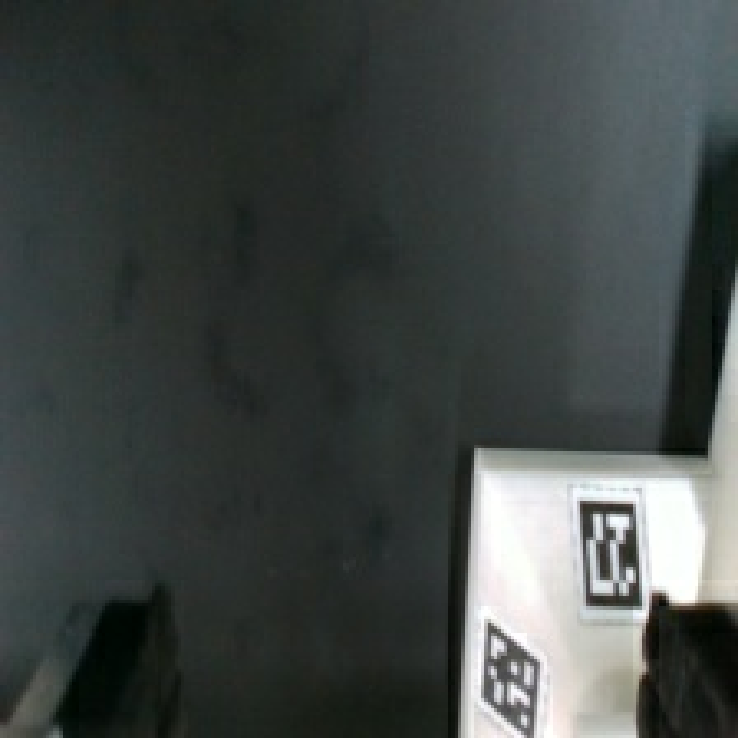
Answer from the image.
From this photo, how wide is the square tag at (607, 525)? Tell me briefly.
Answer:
About 24 mm, judging by the image.
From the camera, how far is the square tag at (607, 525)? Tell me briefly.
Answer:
Estimated at 178 mm.
